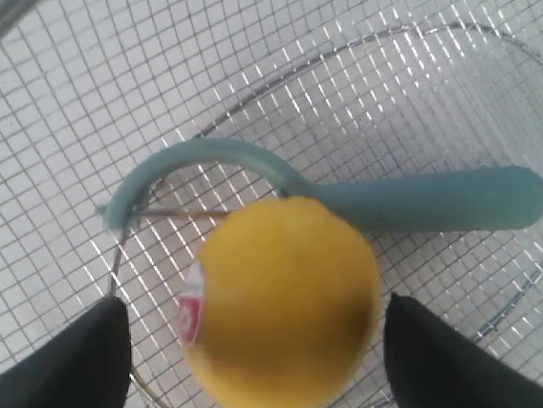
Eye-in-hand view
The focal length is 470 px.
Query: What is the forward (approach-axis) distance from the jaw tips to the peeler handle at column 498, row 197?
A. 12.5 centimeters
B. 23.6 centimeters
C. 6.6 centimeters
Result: C.
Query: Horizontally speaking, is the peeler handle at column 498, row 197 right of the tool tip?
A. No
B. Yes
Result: B.
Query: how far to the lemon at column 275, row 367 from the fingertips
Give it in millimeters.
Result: 12 millimeters
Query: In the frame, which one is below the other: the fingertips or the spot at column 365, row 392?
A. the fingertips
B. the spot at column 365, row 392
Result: B.
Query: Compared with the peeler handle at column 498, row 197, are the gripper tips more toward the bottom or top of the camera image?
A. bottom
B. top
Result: A.
